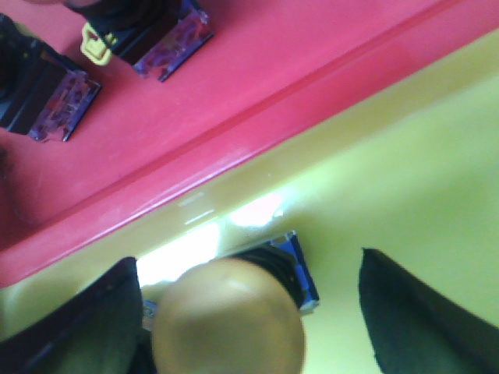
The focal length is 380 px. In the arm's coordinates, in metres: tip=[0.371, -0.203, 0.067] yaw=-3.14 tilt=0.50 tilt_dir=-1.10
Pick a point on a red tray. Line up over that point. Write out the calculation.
Red tray: pixel (283, 65)
Where the gripper would land: (254, 282)
Error right in the picture ≈ 0.005 m
Error up in the picture ≈ 0.085 m
Picture right, in the arm's axes = (cos(yaw), sin(yaw)) = (cos(-3.14), sin(-3.14)) = (-1.000, -0.002)
Picture up, in the arm's axes = (-sin(yaw), cos(yaw)) = (0.002, -1.000)
Move = error right × picture right + error up × picture up = 0.005 × (-1.000, -0.002) + 0.085 × (0.002, -1.000) = (-0.005, -0.085) m
Goal = tip + move = (0.371, -0.203) + (-0.005, -0.085) = (0.366, -0.288) m
Length of the move = √((-0.005)² + (-0.085)²) = 0.085 m
Already lined up (within 0.02 m)? 0.085 ≥ 0.02, so no
